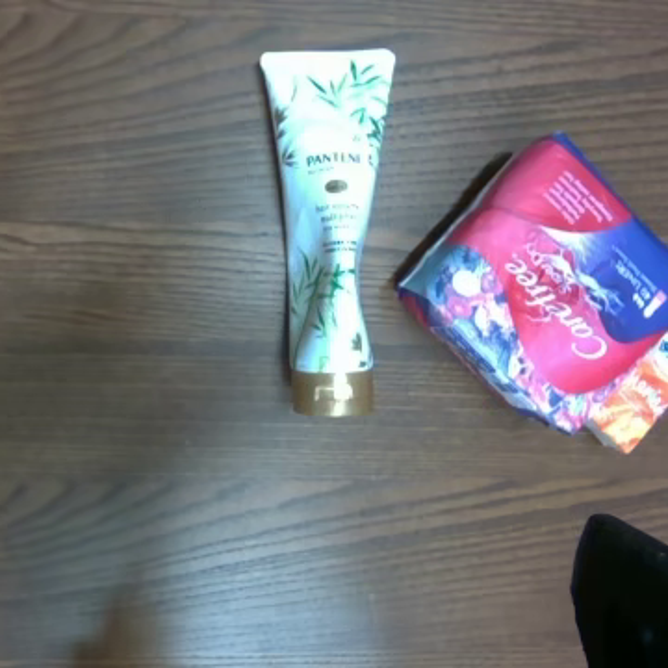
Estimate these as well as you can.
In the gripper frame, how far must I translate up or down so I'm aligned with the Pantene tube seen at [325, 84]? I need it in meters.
up: 0.050
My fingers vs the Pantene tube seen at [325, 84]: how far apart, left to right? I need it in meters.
right: 0.046
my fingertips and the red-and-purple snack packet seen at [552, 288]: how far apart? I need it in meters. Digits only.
0.289
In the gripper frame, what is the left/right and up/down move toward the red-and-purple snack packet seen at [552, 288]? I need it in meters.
right: 0.166; down: 0.047
